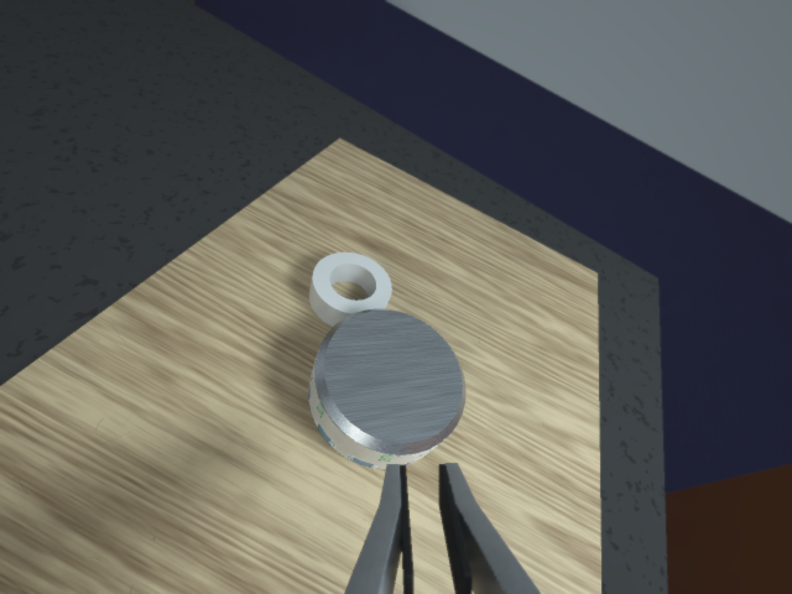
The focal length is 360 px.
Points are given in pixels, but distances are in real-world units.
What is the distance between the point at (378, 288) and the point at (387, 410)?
9cm
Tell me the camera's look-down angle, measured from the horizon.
48 degrees
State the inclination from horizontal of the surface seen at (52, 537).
0 degrees
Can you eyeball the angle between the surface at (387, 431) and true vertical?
90 degrees
